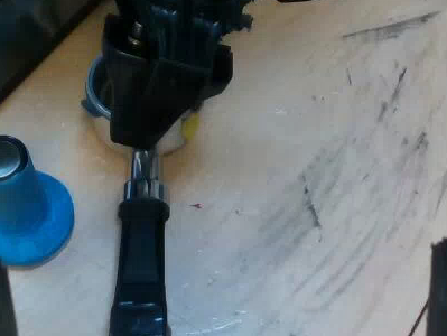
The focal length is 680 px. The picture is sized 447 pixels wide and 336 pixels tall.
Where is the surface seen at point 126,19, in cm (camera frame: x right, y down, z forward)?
(-3.9, -5.9, 26.8)

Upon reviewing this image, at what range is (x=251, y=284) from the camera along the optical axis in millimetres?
342

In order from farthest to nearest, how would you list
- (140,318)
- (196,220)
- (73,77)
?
(73,77) > (196,220) > (140,318)

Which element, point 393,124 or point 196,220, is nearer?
point 196,220

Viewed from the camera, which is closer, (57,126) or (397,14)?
(57,126)

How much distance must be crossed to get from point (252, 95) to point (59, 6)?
119 mm

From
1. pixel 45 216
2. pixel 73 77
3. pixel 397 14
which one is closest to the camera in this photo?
pixel 45 216

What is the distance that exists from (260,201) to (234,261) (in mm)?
37

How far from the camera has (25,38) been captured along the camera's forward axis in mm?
355

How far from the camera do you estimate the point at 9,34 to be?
0.344m

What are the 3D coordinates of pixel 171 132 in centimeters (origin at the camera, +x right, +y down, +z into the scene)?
(-2.7, -1.9, 35.7)

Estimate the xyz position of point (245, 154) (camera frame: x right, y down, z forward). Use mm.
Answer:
(12, -7, 376)

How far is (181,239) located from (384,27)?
0.626ft

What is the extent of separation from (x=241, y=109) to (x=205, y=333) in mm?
130

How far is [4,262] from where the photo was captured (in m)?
0.327

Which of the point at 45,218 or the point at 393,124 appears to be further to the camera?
the point at 393,124

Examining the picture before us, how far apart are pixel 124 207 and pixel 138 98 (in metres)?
0.077

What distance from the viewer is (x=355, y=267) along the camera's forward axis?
0.352 metres

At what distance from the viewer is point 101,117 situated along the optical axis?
0.349 m

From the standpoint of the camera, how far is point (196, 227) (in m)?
0.353

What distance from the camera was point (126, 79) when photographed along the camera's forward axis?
27.1cm

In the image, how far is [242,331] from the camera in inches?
13.03

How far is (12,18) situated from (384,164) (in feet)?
0.702
